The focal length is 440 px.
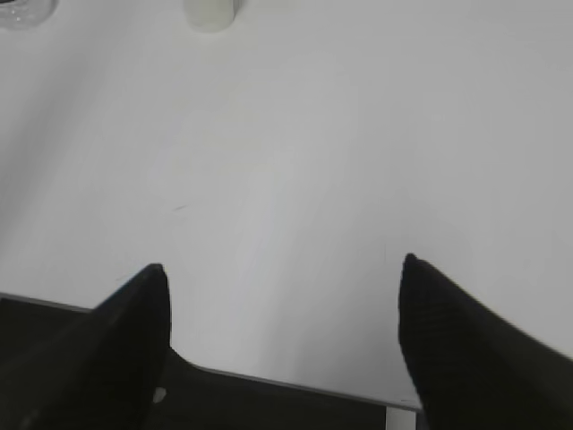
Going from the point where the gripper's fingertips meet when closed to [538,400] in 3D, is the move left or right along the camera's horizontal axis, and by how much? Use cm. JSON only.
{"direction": "right", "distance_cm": 3.6}

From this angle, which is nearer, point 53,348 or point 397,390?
point 53,348

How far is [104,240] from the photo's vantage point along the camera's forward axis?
1.185 ft

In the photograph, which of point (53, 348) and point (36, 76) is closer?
point (53, 348)

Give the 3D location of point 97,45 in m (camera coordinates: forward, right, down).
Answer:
(0.474, -0.205, -0.164)

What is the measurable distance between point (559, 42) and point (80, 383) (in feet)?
1.852

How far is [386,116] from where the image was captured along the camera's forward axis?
0.430 meters

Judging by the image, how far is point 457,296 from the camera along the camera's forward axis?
0.319 ft

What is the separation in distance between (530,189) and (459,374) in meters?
0.355

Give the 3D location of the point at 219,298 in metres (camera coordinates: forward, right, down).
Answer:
(0.338, -0.053, 0.077)

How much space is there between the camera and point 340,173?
0.396 meters

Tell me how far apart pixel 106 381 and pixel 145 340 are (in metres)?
0.020

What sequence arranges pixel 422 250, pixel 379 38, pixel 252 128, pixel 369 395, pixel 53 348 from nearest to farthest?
pixel 53 348
pixel 369 395
pixel 422 250
pixel 252 128
pixel 379 38

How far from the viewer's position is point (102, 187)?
0.386 meters

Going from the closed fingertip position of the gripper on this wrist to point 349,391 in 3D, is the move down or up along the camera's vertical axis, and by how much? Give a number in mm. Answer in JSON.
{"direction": "down", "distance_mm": 108}

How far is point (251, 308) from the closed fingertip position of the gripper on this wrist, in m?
0.222

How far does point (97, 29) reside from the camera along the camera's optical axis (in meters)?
0.486

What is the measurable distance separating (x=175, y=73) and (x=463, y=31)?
1.039 ft

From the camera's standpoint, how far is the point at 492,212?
1.238 feet

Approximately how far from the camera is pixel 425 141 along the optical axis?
1.362 ft

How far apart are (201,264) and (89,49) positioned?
28.1 centimetres

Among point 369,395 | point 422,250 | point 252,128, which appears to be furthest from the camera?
point 252,128

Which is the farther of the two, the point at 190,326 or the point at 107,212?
the point at 107,212

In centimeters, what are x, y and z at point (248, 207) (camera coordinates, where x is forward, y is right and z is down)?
(37.8, -3.5, 0.7)

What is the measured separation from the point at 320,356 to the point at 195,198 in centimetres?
16.7

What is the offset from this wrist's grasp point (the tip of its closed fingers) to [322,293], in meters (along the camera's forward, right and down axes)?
(0.219, 0.028, 0.048)

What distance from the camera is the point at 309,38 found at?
0.484 meters
